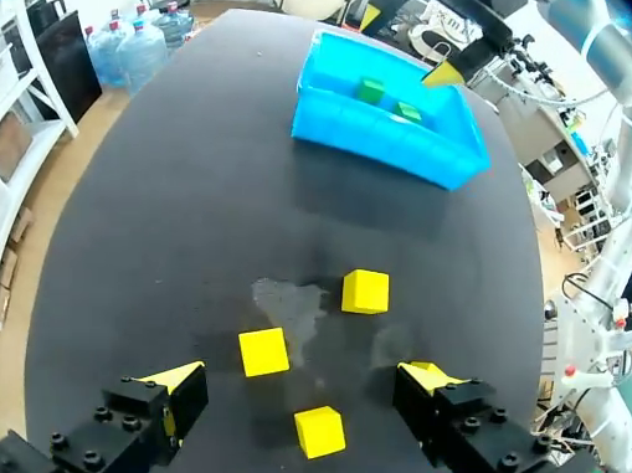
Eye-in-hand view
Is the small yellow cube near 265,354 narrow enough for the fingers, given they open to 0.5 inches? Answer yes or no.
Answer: No.
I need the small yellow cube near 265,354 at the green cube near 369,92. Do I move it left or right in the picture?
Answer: Right.
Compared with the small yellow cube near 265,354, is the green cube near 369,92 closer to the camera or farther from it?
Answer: Farther.
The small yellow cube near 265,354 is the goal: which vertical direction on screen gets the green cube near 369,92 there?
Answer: Down.
